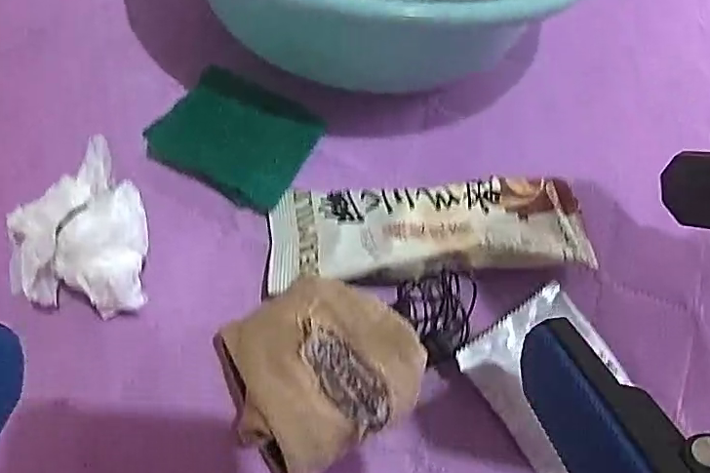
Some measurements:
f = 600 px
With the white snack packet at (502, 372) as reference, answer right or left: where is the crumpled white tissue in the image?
left

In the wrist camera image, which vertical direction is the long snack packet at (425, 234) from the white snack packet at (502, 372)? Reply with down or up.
up

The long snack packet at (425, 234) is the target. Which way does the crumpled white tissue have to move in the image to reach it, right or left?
right

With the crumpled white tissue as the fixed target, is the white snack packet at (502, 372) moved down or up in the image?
up

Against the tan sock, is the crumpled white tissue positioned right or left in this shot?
left

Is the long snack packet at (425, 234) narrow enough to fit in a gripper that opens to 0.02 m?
no

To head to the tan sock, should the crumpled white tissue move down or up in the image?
down

